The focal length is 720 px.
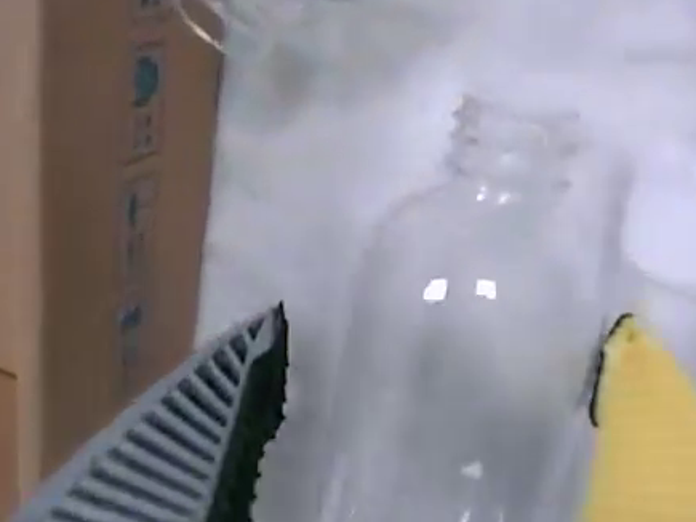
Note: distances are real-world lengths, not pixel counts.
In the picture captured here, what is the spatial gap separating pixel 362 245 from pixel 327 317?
0.063ft

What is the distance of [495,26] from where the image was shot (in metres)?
0.133

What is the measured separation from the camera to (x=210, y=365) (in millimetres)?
110

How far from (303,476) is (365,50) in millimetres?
101

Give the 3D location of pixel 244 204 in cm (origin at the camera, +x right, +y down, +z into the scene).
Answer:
(-2.3, -1.3, 15.9)

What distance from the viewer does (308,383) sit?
168 mm

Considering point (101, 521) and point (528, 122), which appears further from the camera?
point (528, 122)

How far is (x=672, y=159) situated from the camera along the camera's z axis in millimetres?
129

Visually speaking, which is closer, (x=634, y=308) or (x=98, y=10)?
(x=98, y=10)

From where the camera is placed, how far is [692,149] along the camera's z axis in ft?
0.421

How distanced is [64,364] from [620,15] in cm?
11.6

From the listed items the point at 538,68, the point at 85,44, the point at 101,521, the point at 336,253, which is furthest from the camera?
the point at 336,253

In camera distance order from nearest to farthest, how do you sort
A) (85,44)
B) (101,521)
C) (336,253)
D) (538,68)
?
(101,521) < (85,44) < (538,68) < (336,253)

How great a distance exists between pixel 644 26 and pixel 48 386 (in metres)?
0.122

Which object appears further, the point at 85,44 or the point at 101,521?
the point at 85,44

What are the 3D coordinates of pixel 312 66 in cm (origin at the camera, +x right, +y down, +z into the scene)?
(-0.7, -3.9, 14.4)

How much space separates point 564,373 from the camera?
15.0 centimetres

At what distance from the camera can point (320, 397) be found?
168 mm

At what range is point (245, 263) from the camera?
0.163 m

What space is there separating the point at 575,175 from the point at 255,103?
0.066 m

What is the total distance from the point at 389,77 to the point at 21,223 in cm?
7.2

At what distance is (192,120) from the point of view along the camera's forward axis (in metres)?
0.145

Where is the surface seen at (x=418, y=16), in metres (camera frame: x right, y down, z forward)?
(0.013, -0.047, 0.136)
